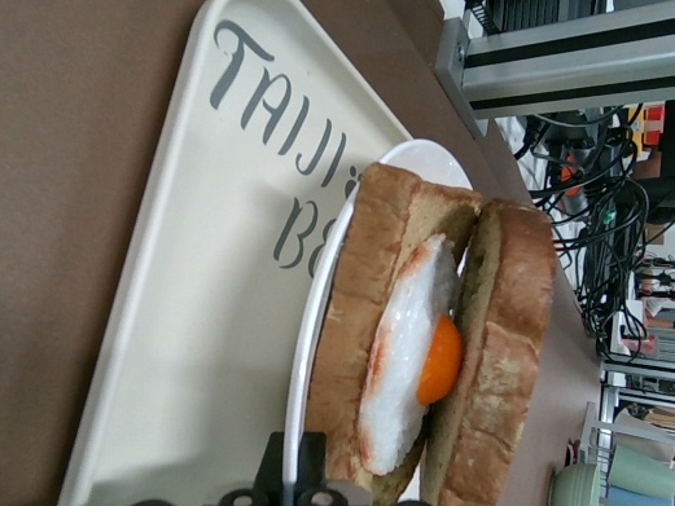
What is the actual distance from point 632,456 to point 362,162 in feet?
3.336

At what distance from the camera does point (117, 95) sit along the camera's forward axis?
0.429 ft

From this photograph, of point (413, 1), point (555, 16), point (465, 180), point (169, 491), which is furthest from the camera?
point (555, 16)

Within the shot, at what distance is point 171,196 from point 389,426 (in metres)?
0.102

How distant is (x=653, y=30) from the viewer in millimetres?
268

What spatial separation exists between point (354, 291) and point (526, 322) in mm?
53

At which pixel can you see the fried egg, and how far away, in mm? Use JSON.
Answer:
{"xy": [420, 351], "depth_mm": 168}

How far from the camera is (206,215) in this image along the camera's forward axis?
156 mm

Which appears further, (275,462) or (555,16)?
(555,16)

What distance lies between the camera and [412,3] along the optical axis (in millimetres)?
280

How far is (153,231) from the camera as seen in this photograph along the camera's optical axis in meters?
0.128

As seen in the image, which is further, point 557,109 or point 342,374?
point 557,109

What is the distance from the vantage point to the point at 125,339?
125 millimetres

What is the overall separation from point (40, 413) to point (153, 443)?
0.114 ft

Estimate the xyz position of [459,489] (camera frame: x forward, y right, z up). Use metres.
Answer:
(0.156, 0.039, -0.075)

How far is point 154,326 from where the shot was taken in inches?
5.52

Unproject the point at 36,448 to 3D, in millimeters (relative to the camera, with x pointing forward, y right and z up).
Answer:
(114, -71, -46)

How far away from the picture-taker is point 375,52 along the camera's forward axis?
24.6 cm
